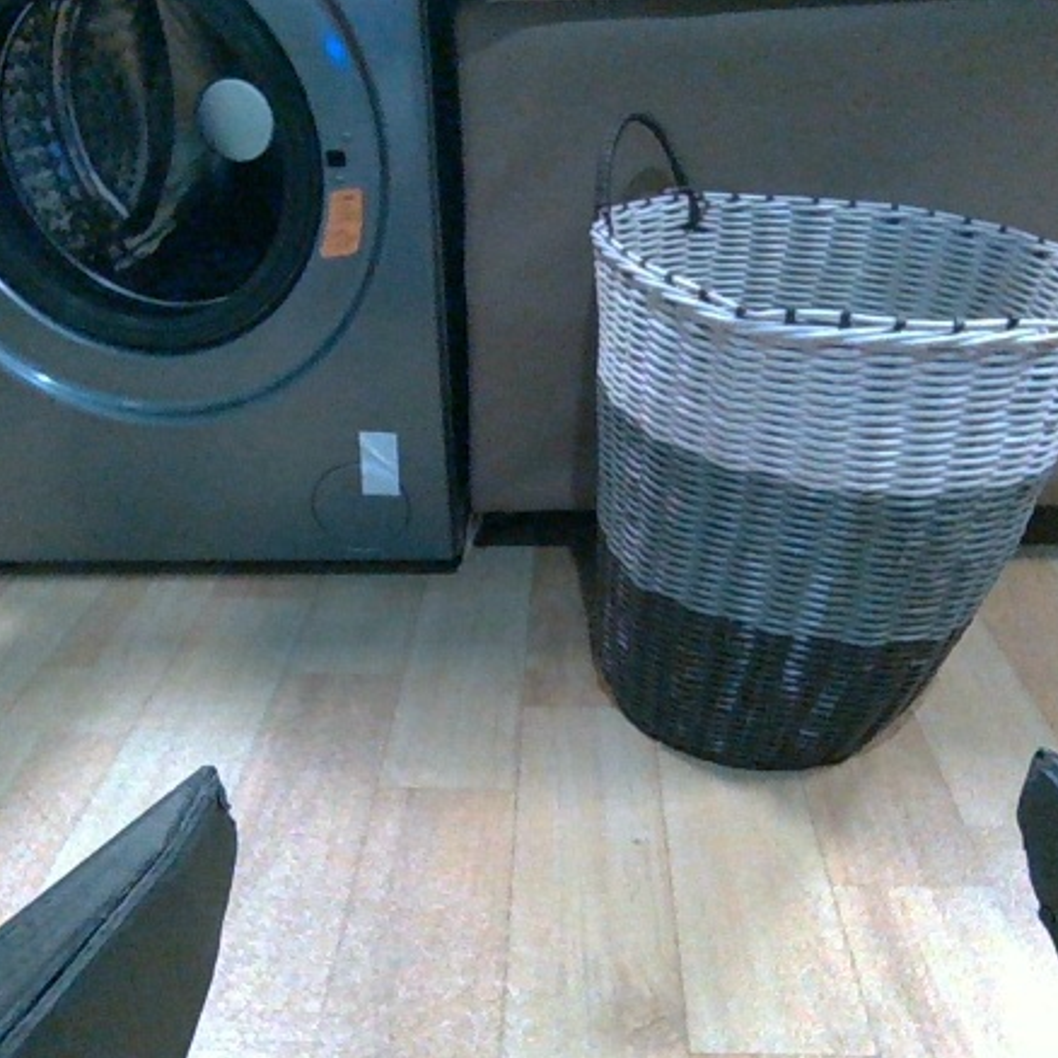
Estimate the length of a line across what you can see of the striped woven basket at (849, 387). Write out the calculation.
Physical size ≈ 52.5 cm
Opposite edges: (796, 765), (891, 206)
Apparent size = √((891 - 796)² + (765 - 206)²) = 567 px
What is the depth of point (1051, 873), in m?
0.10
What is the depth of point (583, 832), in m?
0.82
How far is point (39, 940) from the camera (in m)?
0.08
